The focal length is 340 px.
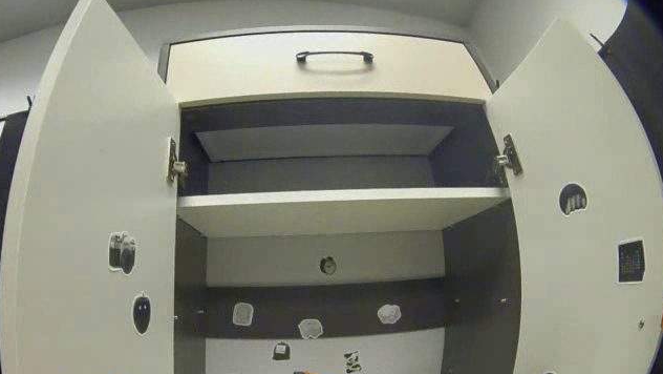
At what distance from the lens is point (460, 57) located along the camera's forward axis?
1.727 ft

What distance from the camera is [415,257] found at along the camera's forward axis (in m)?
0.636

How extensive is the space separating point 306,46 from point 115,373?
1.766ft

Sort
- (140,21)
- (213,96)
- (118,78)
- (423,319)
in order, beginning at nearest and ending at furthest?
(118,78) < (213,96) < (423,319) < (140,21)

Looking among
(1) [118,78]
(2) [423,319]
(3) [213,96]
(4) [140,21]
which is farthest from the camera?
(4) [140,21]

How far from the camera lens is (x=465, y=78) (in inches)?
20.17

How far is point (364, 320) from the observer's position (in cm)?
58.3

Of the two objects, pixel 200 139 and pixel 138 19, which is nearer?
pixel 200 139

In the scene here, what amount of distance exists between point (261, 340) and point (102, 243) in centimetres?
46.2

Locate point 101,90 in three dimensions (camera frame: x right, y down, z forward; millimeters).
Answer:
(-174, -96, 213)

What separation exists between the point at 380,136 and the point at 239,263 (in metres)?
0.377

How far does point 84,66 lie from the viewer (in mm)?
187

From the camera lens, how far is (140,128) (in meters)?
0.288

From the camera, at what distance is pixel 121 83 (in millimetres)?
250

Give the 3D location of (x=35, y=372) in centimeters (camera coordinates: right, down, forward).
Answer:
(-14.3, 10.9, 9.5)

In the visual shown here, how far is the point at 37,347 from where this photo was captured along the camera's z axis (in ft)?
0.340

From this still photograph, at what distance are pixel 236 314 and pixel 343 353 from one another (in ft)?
0.735

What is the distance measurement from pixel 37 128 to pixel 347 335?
0.600m

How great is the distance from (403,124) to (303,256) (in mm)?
328

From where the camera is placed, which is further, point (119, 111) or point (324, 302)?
point (324, 302)

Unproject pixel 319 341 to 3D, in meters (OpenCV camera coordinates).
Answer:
(-0.004, 0.320, 0.567)

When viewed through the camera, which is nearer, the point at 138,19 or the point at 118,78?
the point at 118,78

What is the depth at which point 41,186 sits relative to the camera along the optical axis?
0.135 metres
